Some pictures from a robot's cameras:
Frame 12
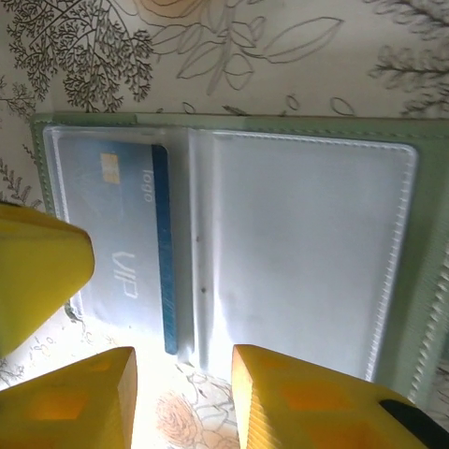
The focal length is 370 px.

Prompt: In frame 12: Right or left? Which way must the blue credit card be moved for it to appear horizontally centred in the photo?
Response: Right

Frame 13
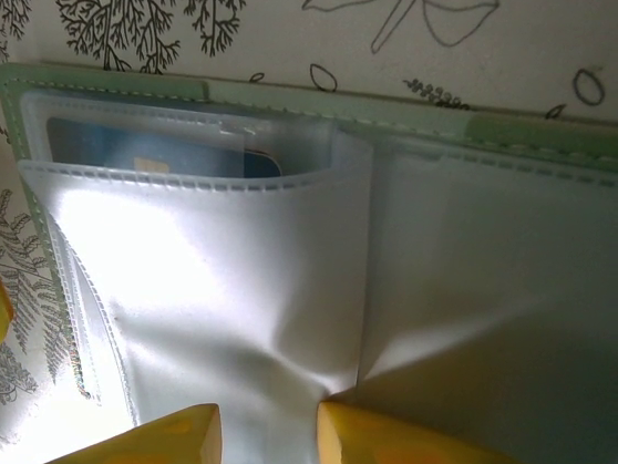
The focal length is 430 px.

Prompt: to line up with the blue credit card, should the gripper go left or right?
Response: Left

